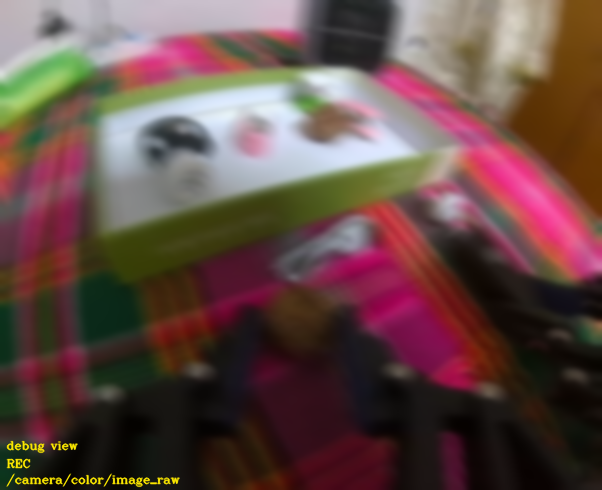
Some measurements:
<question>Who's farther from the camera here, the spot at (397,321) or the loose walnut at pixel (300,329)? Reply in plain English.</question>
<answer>Given the spot at (397,321) and the loose walnut at pixel (300,329), the farther one from the lens is the spot at (397,321).</answer>
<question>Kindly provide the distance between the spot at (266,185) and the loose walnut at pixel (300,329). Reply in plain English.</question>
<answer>The direct distance between the spot at (266,185) and the loose walnut at pixel (300,329) works out to 10 centimeters.</answer>
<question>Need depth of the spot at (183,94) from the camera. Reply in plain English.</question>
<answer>The spot at (183,94) lies at roughly 20 centimeters from the camera.</answer>
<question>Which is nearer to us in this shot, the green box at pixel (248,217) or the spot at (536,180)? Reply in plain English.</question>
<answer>The nearer to the camera, of the green box at pixel (248,217) and the spot at (536,180), is the green box at pixel (248,217).</answer>
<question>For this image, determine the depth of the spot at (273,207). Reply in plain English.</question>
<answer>In camera coordinates, the spot at (273,207) has a depth of 14 centimeters.</answer>
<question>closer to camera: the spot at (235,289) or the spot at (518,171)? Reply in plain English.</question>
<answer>Out of the spot at (235,289) and the spot at (518,171), closest to the camera is the spot at (235,289).</answer>
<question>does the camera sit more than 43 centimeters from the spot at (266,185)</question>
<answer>no</answer>
